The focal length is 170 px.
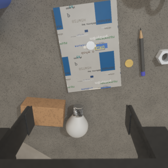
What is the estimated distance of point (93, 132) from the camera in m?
0.486

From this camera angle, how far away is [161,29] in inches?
15.11

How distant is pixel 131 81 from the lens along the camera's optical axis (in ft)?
1.410

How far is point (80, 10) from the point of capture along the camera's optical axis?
0.361 metres

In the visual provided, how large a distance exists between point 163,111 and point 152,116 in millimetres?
32

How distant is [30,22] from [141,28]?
0.823ft

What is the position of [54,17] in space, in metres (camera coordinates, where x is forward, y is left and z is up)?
(0.366, 0.063, 0.144)

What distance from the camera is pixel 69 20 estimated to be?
14.49 inches

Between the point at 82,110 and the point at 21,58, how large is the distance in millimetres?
196

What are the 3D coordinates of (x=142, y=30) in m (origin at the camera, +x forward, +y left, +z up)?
(0.384, -0.134, 0.124)

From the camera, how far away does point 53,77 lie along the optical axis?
0.425 m

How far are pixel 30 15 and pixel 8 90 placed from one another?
196mm

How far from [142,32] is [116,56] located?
0.080m

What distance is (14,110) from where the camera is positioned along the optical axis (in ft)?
1.508

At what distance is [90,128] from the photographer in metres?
0.481

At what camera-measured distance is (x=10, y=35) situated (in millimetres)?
389

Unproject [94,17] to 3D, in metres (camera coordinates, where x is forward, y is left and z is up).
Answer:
(0.366, -0.023, 0.145)
